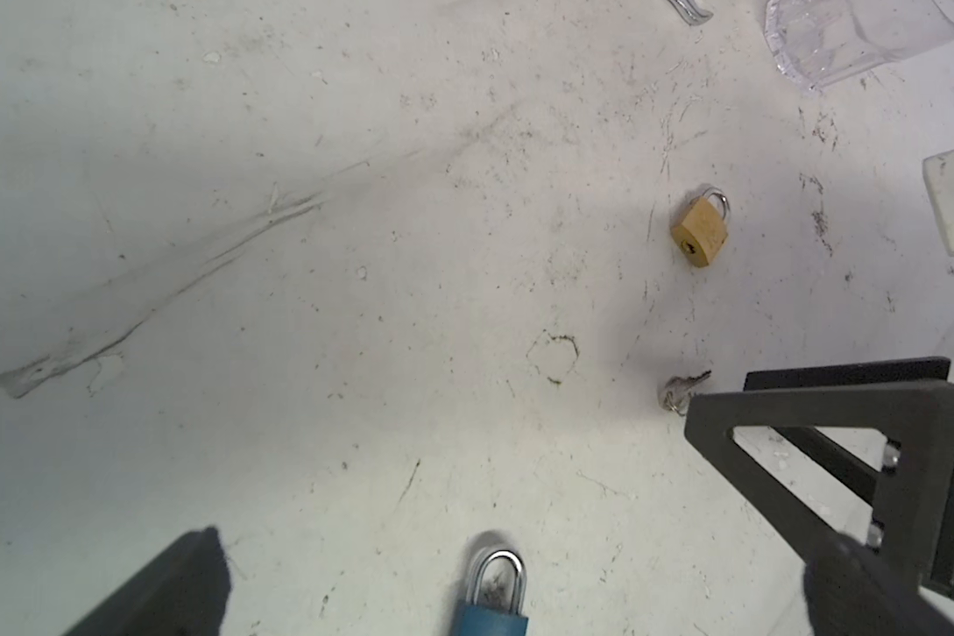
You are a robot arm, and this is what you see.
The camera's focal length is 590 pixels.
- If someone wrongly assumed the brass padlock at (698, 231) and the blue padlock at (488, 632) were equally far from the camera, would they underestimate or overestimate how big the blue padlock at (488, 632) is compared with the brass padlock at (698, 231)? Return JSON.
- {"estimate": "overestimate"}
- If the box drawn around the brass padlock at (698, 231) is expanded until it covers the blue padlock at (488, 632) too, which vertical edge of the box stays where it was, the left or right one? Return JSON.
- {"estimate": "right"}
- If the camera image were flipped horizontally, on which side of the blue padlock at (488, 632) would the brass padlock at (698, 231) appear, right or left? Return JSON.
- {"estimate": "left"}
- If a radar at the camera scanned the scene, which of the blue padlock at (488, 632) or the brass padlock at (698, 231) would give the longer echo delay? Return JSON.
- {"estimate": "the brass padlock"}
